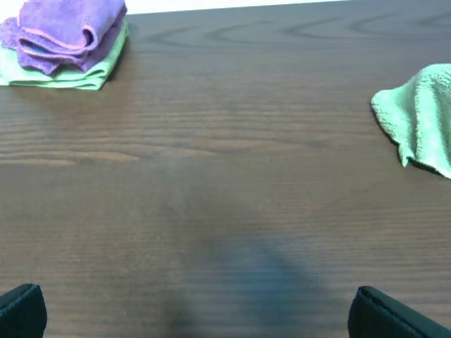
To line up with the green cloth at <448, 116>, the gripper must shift right.
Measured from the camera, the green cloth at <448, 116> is 27.4 cm away.
